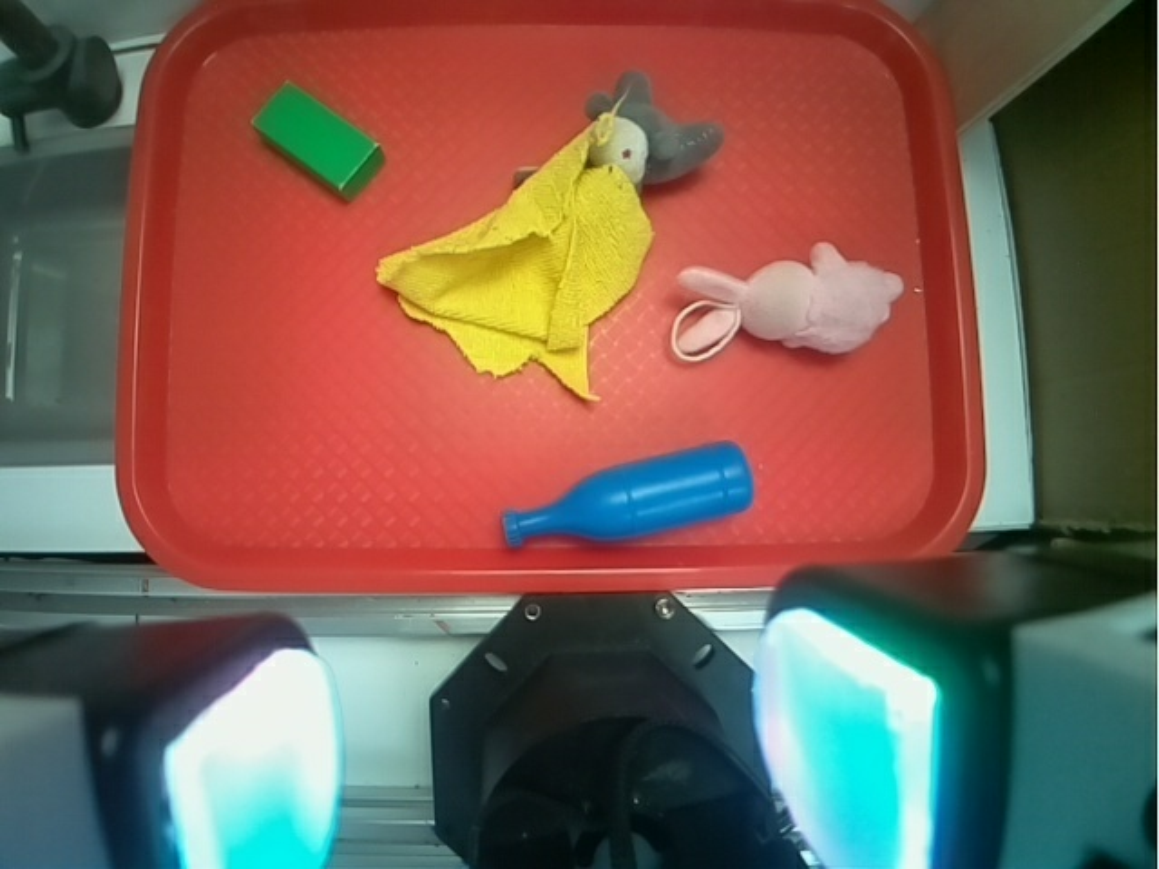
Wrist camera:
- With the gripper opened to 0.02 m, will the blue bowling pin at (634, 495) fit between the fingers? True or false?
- false
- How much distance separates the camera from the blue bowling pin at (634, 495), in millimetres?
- 255 mm
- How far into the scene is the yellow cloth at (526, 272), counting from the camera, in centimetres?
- 26.6 cm
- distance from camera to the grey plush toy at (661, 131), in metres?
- 0.254 m
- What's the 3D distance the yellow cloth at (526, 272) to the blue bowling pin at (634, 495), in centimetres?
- 10.9 cm
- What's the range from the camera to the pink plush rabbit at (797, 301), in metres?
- 0.259 m
